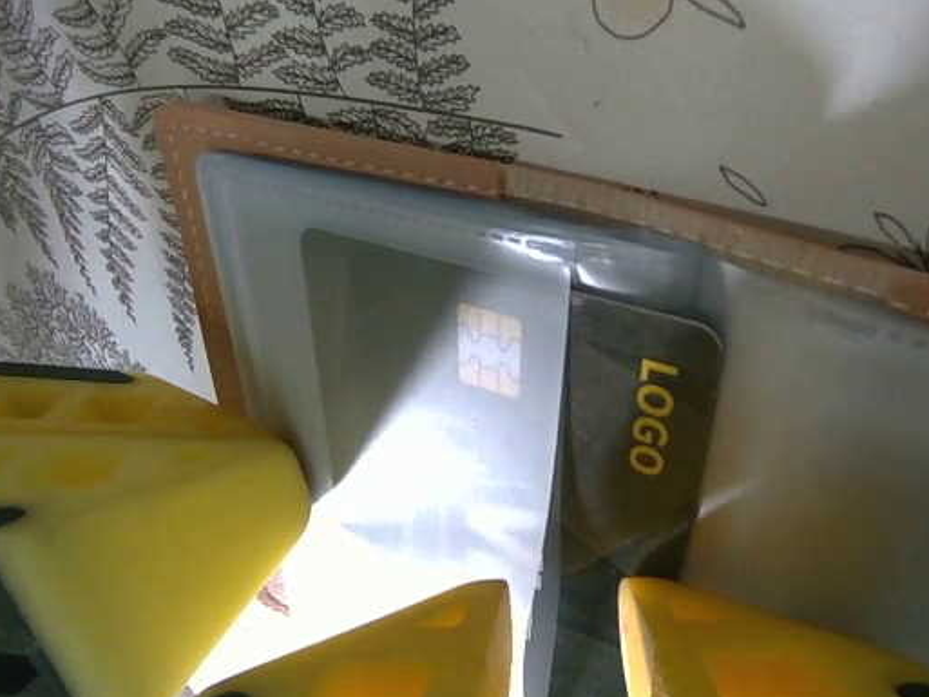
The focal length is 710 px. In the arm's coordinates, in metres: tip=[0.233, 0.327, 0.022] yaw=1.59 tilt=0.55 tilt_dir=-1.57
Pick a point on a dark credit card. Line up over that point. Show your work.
Dark credit card: at (634, 426)
Going straight down, the gripper lands at: (589, 590)
Gap right in the image ~ 0.006 m
Gap up in the image ~ 0.028 m
Image right, in the arm's axes = (cos(yaw), sin(yaw)) = (cos(1.59), sin(1.59)) = (-0.019, 1.000)
Image up, in the arm's axes = (-sin(yaw), cos(yaw)) = (-1.000, -0.019)
Move = gap right * image right + gap up * image up = 0.006 * (-0.019, 1.000) + 0.028 * (-1.000, -0.019) = (-0.028, 0.005) m
Goal = tip + move = (0.233, 0.327) + (-0.028, 0.005) = (0.205, 0.332) m
Length of the move = sqrt((-0.028)**2 + 0.005**2) = 0.028 m
Lined up before the move (within 0.02 m)? 0.028 >= 0.02, so no
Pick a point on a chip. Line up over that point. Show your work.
Chip: at (489, 353)
Going straight down, the gripper lands at: (589, 590)
Gap right in the image ~ -0.014 m
Gap up in the image ~ 0.032 m
Image right, in the arm's axes = (cos(yaw), sin(yaw)) = (cos(1.59), sin(1.59)) = (-0.019, 1.000)
Image up, in the arm's axes = (-sin(yaw), cos(yaw)) = (-1.000, -0.019)
Move = gap right * image right + gap up * image up = -0.014 * (-0.019, 1.000) + 0.032 * (-1.000, -0.019) = (-0.032, -0.015) m
Goal = tip + move = (0.233, 0.327) + (-0.032, -0.015) = (0.201, 0.312) m
Length of the move = sqrt((-0.032)**2 + (-0.015)**2) = 0.035 m
Lined up before the move (within 0.02 m)? 0.035 >= 0.02, so no
